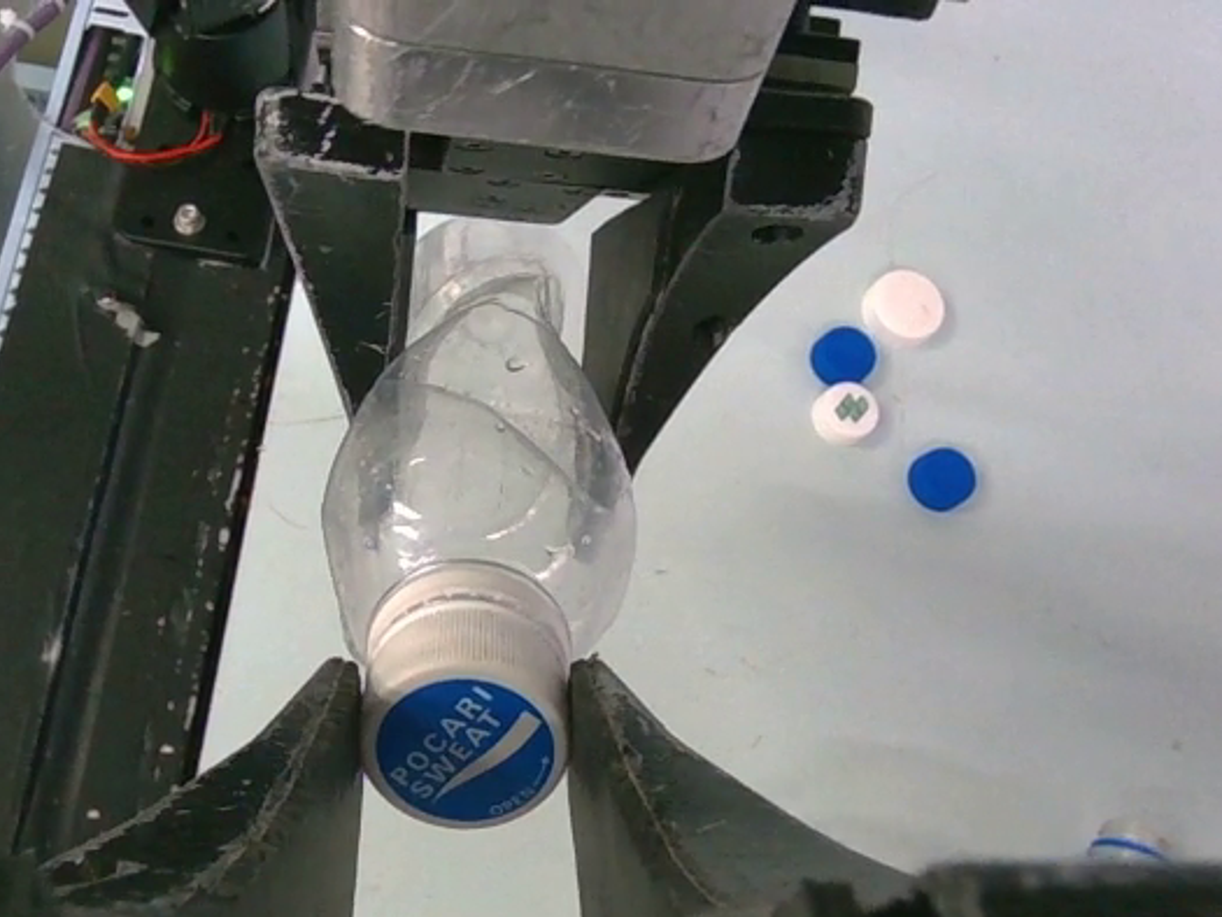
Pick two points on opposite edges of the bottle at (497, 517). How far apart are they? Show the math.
Physical span ≈ 5.3 cm
Edges: (326, 548), (628, 495)
Apparent span = √((628 − 326)² + (548 − 495)²) = 307 px
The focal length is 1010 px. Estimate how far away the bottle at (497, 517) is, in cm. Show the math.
Depth = focal length × physical span / apparent span = 1010 × 5.3 / 307 = 17.4 cm
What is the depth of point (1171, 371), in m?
0.530
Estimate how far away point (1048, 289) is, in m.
0.533
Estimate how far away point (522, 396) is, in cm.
17.6
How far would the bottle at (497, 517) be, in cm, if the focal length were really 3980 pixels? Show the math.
Depth = focal length × physical span / apparent span = 3980 × 5.3 / 307 = 68.7 cm
